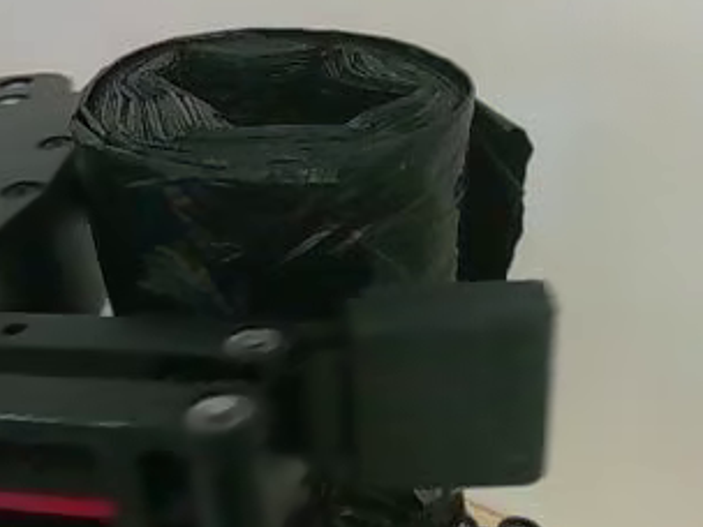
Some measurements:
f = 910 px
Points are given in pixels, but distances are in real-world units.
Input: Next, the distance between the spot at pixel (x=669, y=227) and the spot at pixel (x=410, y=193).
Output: I'd say 174 mm.
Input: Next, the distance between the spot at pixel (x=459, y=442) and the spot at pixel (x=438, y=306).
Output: I'd say 13 mm.
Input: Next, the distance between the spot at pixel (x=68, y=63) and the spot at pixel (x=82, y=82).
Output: I'd say 8 mm.
